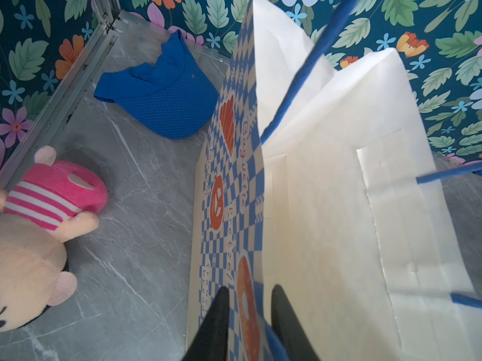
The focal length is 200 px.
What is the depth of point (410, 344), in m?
0.14
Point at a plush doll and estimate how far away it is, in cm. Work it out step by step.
Position in the image: (30, 224)
Edge pixels: (40, 148), (40, 314)
Span in the image = 314 − 148 = 166 px
Actual span ≈ 18.0 cm
Distance from the camera = focal length × actual span / span in the image = 200 × 18.0 / 166 = 21.7 cm
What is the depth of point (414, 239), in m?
0.14
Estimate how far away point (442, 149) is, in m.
0.64
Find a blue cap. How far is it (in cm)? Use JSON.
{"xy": [161, 95], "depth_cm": 35.0}
